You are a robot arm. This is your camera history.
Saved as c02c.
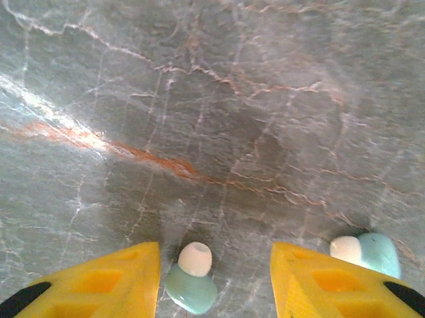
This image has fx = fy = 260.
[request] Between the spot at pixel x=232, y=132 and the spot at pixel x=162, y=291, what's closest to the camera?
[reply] the spot at pixel x=232, y=132
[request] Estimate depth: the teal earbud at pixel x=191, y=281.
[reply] 97 millimeters
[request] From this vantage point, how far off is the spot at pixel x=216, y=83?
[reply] 77 millimeters
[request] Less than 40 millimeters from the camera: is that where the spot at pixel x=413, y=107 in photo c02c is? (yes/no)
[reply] no
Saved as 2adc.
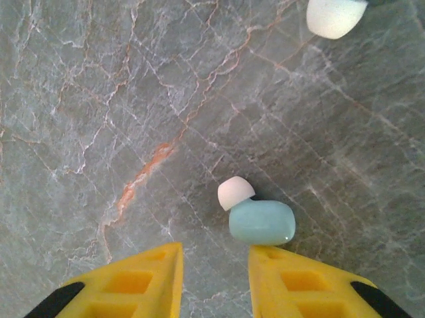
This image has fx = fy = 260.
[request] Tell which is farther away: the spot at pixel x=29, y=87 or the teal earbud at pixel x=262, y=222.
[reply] the spot at pixel x=29, y=87
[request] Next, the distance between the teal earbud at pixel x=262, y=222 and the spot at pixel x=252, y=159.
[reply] 21 millimeters
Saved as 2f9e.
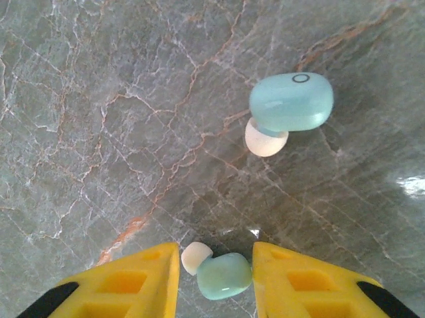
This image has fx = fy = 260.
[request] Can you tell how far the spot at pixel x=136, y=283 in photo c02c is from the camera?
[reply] 67 millimeters
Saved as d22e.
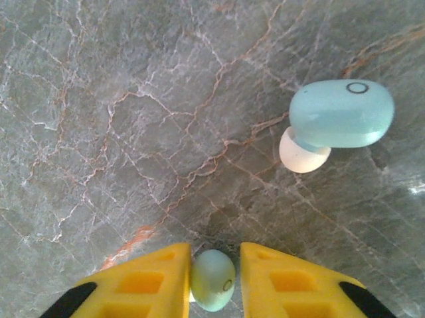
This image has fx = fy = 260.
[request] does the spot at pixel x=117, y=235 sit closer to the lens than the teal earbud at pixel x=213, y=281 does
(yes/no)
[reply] no
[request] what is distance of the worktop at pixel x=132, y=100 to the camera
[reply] 87 millimeters
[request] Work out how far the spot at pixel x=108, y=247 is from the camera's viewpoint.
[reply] 118 millimeters
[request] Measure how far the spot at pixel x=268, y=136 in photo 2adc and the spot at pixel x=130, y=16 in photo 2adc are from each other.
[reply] 65 millimeters
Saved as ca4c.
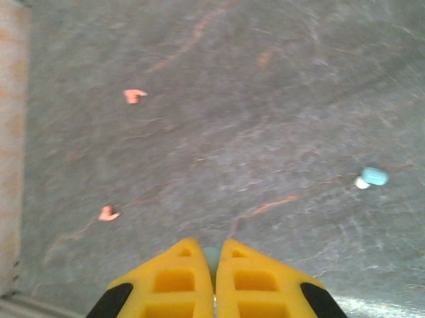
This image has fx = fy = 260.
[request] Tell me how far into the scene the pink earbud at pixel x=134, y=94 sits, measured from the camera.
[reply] 402 millimeters
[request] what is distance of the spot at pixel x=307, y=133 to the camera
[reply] 284 millimeters
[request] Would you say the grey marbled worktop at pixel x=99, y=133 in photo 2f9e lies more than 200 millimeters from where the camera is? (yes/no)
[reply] no
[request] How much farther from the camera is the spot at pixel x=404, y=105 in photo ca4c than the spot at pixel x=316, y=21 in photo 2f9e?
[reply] 176 millimeters
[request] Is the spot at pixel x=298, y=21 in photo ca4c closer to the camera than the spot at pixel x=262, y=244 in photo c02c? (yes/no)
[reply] no
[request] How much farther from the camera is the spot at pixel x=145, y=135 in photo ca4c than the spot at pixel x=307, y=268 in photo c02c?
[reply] 323 millimeters
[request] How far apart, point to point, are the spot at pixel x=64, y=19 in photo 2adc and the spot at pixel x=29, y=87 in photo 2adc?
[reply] 46 millimeters
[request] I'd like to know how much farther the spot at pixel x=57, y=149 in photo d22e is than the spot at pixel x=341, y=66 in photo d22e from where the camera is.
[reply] 45 millimeters
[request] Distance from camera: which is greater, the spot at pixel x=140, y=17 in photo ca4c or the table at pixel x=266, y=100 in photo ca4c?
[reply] the spot at pixel x=140, y=17 in photo ca4c
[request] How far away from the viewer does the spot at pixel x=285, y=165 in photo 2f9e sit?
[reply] 83 millimeters
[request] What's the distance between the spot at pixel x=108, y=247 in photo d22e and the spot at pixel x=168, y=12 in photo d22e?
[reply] 100 millimeters
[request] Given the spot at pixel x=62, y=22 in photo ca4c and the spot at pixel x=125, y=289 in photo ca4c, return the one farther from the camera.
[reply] the spot at pixel x=62, y=22 in photo ca4c
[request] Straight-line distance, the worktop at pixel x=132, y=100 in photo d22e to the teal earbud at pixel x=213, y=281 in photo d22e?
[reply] 68 millimeters
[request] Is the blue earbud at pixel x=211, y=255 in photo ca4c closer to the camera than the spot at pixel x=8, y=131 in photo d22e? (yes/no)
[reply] yes
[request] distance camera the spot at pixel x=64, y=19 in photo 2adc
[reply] 106 millimeters
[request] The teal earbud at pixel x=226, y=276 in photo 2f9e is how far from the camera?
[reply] 93 millimeters
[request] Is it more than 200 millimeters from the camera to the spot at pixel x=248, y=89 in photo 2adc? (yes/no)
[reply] no
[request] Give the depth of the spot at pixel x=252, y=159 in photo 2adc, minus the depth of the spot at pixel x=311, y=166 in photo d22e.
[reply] 22 millimeters
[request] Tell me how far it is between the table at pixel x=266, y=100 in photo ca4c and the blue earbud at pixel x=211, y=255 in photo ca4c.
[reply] 258 millimeters
